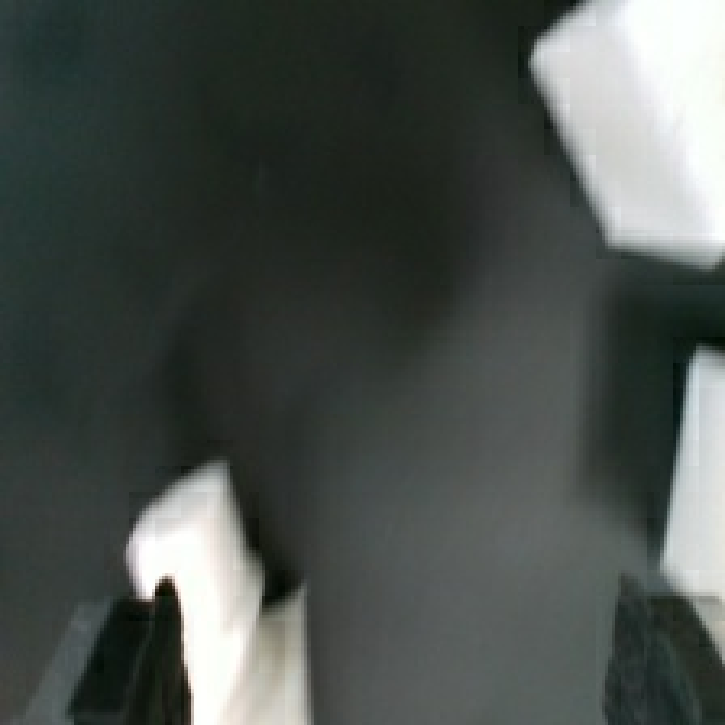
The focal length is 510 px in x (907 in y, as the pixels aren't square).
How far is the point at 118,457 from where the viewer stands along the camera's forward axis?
125mm

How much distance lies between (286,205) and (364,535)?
0.171 ft

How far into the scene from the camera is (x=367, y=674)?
0.14 m

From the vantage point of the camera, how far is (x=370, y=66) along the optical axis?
124mm

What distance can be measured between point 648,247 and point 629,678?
8.1 centimetres

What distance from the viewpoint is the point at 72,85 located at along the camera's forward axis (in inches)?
4.56

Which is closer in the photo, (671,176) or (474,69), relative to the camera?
(671,176)

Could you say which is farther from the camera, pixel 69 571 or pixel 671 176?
pixel 69 571

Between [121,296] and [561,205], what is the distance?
0.11 metres

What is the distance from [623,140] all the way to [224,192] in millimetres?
91

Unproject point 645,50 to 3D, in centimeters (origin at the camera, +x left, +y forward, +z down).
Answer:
(-5.3, 9.8, -3.3)

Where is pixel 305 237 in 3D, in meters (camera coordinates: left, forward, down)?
(0.015, 0.125, -0.016)

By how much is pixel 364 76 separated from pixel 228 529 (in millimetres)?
67

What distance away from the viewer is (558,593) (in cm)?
14.4

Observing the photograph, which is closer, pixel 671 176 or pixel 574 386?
pixel 671 176

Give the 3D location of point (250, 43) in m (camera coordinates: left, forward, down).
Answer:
(0.027, 0.120, -0.041)

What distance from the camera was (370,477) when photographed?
0.13 m

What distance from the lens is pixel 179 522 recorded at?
0.11 m

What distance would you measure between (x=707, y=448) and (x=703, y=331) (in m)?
0.02

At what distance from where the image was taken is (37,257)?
11.8 centimetres

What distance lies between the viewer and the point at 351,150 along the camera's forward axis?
125 mm
